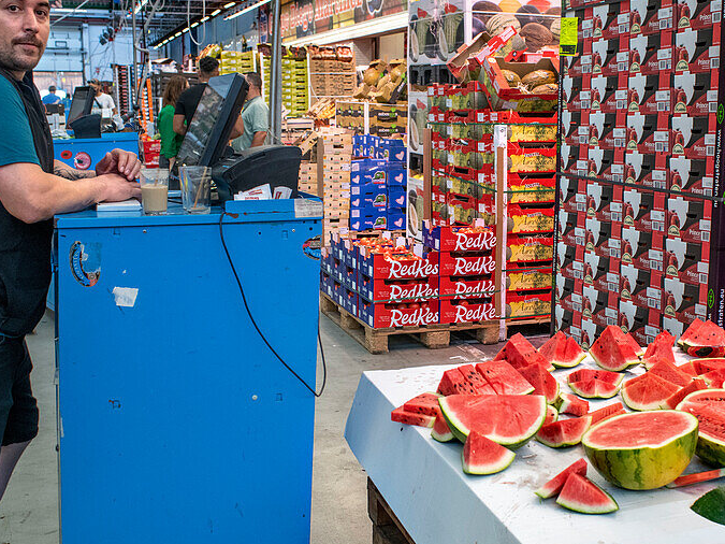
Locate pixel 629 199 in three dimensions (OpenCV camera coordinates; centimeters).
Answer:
(151, -41, 464)

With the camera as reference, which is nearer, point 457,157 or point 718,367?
point 718,367

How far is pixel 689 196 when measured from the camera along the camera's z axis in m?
4.13

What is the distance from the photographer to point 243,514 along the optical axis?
2705 mm

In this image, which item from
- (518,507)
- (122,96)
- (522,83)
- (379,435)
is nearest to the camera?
(518,507)

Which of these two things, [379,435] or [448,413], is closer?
[448,413]

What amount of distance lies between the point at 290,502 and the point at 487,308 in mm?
4291

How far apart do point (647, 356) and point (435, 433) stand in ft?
3.48

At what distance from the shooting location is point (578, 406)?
2461mm

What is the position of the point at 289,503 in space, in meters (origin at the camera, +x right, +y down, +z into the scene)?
(-0.23, 0.75, 2.75)

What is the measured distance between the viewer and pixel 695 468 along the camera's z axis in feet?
6.88

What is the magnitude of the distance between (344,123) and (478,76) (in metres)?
7.07

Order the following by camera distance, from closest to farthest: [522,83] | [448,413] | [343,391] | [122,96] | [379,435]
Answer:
[448,413] < [379,435] < [343,391] < [522,83] < [122,96]

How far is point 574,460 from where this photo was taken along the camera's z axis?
2201 millimetres

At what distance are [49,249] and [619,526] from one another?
1968 mm

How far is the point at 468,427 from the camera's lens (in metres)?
2.24

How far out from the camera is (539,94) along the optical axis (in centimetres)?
672

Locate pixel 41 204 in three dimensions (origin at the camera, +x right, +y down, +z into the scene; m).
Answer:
(-0.90, -0.19, 2.48)

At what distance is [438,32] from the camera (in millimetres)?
8348

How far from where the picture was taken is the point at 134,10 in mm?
17936

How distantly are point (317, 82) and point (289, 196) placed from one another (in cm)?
1423

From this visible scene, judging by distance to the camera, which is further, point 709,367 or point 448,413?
point 709,367

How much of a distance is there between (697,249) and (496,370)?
6.24 feet
